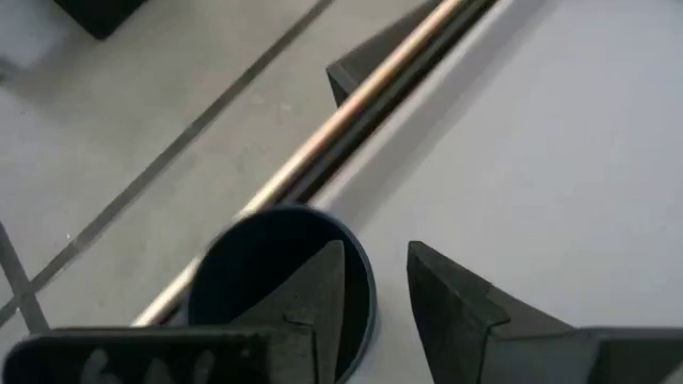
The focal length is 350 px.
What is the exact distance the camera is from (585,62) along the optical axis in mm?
308

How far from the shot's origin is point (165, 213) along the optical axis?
5.174ft

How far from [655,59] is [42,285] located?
2152 millimetres

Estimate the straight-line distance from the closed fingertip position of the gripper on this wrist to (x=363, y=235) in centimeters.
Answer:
16.8

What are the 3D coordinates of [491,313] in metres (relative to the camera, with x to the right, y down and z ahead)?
(0.027, 0.021, 0.062)

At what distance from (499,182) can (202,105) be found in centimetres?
180.4

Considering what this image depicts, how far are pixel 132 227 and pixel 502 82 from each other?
1717mm

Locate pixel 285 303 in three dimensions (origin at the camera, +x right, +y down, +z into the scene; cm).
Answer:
(-1.1, 2.1, 6.6)

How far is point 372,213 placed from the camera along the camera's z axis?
279 mm

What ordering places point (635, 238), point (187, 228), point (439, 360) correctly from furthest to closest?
point (187, 228)
point (635, 238)
point (439, 360)

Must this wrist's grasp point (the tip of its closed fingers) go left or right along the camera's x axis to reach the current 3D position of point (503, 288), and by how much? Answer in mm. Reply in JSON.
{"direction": "right", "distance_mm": 100}

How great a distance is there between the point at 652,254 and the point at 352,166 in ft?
0.691

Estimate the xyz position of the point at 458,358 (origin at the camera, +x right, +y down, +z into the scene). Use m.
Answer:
(0.023, 0.033, 0.069)

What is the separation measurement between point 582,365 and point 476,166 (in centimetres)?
26.3

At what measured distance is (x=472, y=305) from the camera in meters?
0.065

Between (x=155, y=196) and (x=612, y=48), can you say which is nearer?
(x=612, y=48)

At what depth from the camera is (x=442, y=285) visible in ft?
0.246

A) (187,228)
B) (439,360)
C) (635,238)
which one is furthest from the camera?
(187,228)

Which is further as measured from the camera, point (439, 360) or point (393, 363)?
point (393, 363)

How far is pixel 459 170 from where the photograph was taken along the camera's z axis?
0.943 feet

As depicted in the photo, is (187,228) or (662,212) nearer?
(662,212)

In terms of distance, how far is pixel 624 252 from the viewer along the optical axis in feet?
0.760

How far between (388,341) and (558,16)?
1.105ft

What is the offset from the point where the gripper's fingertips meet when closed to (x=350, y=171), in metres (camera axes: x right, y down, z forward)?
(-0.006, -0.037, 0.149)

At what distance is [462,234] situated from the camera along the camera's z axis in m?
0.263

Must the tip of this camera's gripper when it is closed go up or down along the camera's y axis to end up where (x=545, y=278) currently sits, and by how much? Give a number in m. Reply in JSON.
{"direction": "down", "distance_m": 0.038}

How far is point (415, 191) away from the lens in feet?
0.941
